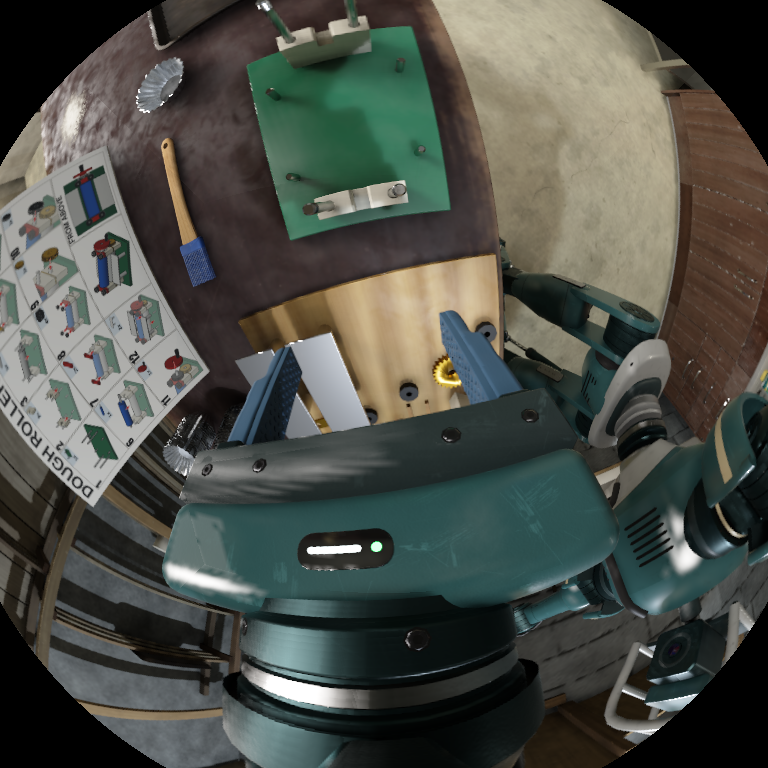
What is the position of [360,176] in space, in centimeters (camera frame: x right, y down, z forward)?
(-2.3, -20.0, 20.1)

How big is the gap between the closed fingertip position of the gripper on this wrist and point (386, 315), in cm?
17.2

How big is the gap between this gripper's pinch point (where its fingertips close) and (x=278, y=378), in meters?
0.054

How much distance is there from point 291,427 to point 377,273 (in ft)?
0.749

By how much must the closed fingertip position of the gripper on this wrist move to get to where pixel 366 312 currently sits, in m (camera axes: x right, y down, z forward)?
(-0.011, -0.061, 0.158)

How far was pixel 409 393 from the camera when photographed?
14.98 inches

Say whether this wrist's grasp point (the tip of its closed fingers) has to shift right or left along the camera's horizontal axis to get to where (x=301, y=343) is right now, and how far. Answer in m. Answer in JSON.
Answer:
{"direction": "left", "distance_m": 0.075}

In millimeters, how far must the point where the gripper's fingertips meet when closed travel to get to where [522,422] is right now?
108

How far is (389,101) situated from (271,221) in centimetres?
18.0

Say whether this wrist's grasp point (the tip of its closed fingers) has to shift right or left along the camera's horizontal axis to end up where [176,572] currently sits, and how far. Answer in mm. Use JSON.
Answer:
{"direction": "left", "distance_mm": 41}

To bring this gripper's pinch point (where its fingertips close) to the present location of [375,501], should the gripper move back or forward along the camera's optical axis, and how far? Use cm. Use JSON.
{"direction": "back", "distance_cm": 10.0}

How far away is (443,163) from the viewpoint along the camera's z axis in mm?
191

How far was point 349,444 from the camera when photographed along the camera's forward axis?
64 millimetres

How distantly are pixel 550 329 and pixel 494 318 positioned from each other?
4.117 feet

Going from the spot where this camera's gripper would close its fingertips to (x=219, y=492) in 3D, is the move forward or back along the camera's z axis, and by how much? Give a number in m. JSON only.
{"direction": "back", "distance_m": 0.092}

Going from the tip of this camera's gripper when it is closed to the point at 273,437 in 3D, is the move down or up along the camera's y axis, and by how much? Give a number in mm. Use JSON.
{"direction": "down", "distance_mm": 47}

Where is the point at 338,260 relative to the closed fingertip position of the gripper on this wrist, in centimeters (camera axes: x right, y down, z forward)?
(-4.1, -11.5, 12.4)

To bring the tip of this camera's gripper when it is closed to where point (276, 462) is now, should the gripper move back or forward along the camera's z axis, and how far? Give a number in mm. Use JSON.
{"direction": "back", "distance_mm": 87}

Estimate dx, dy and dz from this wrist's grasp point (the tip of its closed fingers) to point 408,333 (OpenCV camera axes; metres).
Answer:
(0.041, -0.040, 0.177)

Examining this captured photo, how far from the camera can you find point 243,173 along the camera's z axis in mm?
197
